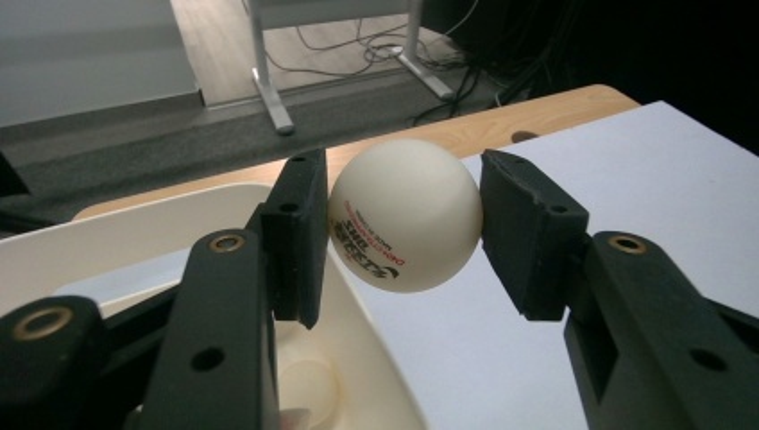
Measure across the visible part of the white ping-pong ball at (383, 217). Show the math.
Actual span ~ 4.2 cm
Endpoints: (332, 223), (480, 208)
Span in pixels = sqrt((480 - 332)**2 + (223 - 208)**2) = 149 px
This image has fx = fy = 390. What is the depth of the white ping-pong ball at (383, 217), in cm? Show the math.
Distance = focal length * actual span / span in pixels = 390 * 4.2 / 149 = 11.0 cm
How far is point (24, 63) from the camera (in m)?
1.376
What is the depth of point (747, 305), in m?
0.353
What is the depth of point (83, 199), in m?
1.310
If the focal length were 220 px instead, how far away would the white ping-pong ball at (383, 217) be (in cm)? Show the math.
Distance = focal length * actual span / span in pixels = 220 * 4.2 / 149 = 6.2 cm
